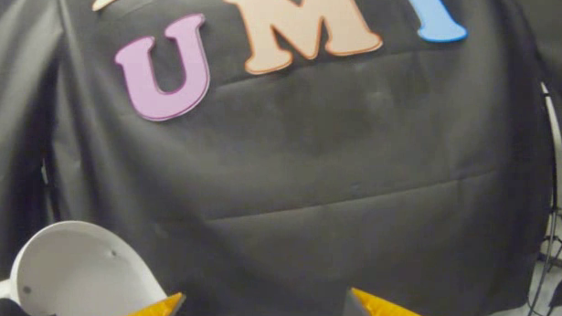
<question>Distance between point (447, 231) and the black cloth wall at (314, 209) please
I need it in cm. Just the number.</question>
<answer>34.5</answer>
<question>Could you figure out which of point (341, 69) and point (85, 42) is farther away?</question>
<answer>point (85, 42)</answer>
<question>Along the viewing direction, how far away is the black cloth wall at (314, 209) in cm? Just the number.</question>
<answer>69.7</answer>
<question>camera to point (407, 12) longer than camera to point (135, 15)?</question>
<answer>no</answer>
